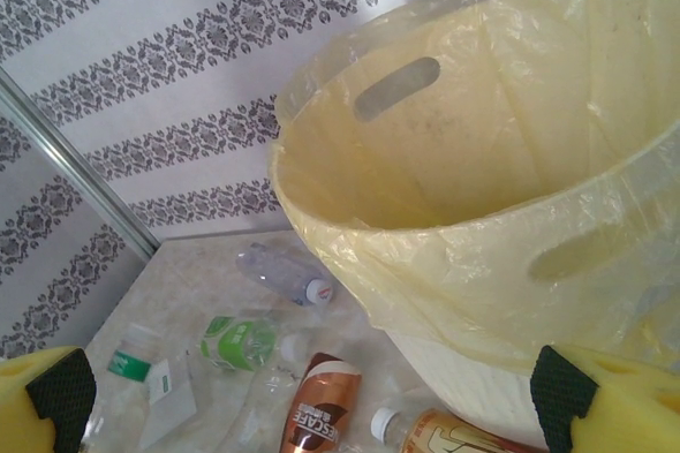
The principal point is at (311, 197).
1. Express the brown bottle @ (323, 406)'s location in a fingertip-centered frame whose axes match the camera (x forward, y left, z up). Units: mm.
[347, -11, -168]
